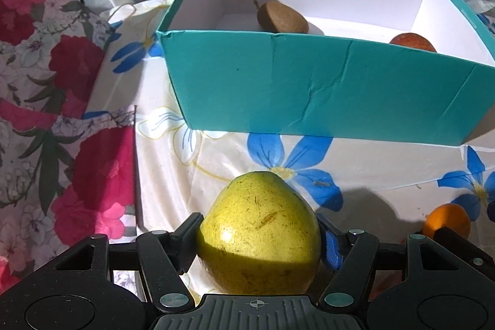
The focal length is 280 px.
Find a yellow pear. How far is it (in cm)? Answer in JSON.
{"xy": [258, 236], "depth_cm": 10.4}
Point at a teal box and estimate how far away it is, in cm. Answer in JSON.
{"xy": [337, 80], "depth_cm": 18.9}
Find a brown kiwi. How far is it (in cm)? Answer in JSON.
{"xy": [274, 17], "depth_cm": 30.1}
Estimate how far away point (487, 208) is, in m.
0.205
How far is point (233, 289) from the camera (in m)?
0.106
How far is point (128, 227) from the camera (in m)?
0.206
